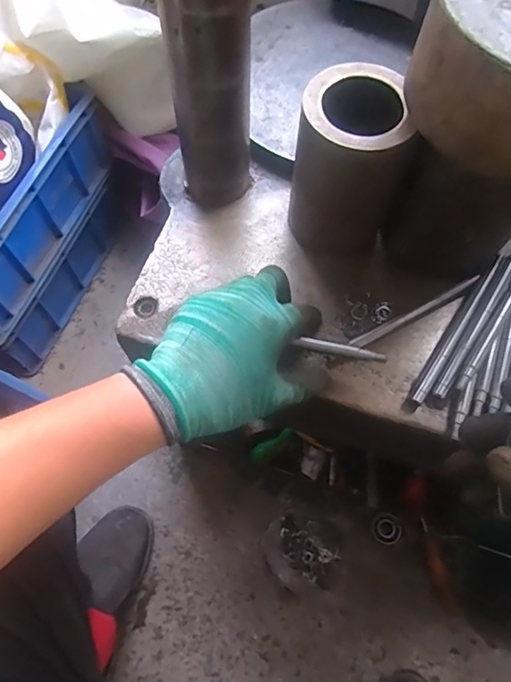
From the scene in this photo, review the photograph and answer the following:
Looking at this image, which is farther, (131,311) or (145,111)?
(145,111)

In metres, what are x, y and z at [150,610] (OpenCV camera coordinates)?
(-0.158, 0.405, 0.714)

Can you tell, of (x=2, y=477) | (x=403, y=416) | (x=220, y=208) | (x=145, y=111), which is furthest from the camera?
(x=145, y=111)

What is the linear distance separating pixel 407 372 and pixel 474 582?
1.606 ft

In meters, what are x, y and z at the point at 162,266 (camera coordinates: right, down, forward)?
(-0.087, -0.069, 0.443)

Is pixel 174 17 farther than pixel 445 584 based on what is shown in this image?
No

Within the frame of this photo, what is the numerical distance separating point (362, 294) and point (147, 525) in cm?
52.0

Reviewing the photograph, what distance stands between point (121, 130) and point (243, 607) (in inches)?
31.20

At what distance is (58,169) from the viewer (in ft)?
2.376

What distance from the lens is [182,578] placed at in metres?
0.733

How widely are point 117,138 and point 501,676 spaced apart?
102.1 cm

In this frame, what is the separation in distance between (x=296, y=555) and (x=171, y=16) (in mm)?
683

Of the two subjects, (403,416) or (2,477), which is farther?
(403,416)

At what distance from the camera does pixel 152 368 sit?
0.333 metres

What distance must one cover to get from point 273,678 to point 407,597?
230mm

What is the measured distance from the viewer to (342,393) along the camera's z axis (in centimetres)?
39.6

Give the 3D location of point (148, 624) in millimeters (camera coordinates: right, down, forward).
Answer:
(-159, 421, 707)

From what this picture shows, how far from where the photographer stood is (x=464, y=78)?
0.873ft

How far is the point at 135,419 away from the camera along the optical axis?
12.22 inches

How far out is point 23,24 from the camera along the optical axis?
66.2cm

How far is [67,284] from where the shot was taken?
86.4 centimetres

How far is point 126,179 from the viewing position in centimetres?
85.7

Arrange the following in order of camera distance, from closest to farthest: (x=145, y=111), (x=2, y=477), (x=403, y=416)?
(x=2, y=477), (x=403, y=416), (x=145, y=111)
